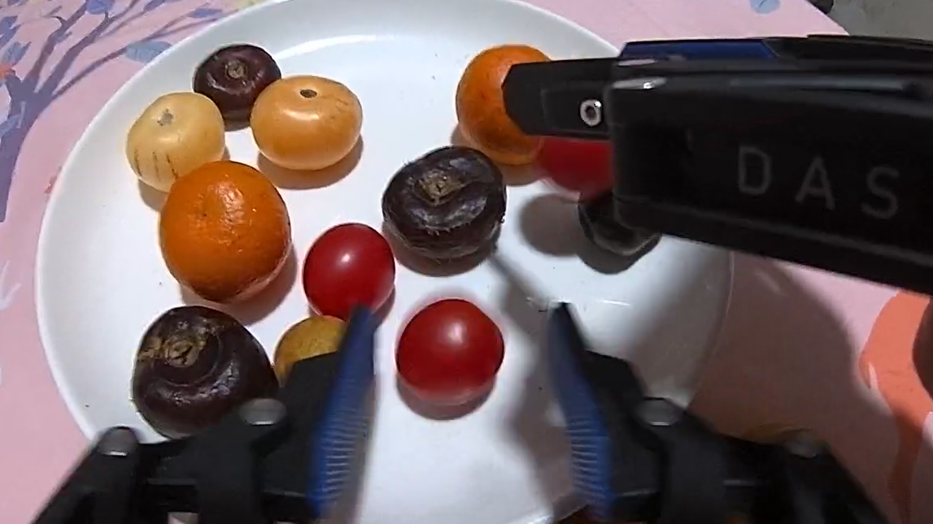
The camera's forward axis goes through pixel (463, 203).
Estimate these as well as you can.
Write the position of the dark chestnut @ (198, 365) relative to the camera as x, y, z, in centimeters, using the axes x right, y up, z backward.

(-7.2, -4.7, -11.9)

